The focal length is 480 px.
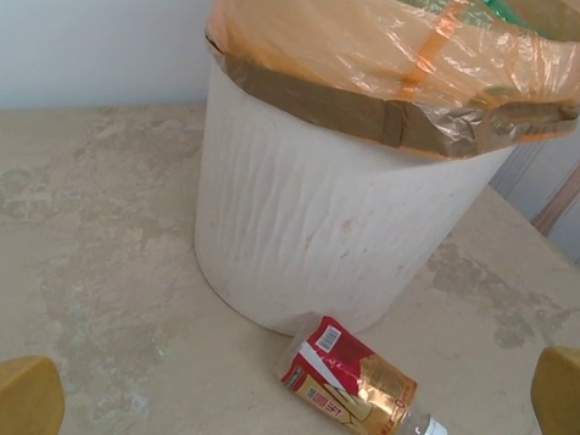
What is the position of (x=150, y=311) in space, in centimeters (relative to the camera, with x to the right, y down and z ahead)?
(-12.0, 8.0, 41.0)

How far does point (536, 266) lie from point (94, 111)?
59.8 cm

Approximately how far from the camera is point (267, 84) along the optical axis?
10.90 inches

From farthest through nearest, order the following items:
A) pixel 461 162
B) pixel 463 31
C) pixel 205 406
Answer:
pixel 205 406, pixel 461 162, pixel 463 31

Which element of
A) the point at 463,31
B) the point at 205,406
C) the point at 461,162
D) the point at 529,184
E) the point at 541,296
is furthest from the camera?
the point at 529,184

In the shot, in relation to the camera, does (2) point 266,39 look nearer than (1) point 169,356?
Yes

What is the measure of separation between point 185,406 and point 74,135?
0.353 metres

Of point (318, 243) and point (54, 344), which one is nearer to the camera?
point (318, 243)

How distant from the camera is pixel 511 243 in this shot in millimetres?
627

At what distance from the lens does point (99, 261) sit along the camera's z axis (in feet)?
1.426

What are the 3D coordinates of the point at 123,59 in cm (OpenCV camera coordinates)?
(-21.4, -20.4, 60.2)

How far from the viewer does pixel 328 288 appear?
1.234 feet

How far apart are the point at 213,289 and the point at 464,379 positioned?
249 millimetres

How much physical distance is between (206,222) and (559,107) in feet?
0.915

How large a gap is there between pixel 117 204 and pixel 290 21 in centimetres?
31.5

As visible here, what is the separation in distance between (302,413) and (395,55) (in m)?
0.281

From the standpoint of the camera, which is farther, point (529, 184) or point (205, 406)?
point (529, 184)

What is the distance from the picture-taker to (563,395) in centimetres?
8.3

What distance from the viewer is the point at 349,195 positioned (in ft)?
0.997

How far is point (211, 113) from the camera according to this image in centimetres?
35.9

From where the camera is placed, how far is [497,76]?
0.780 ft

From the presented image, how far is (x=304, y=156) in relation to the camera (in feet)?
0.965

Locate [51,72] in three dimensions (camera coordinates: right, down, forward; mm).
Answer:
(-293, -178, 573)
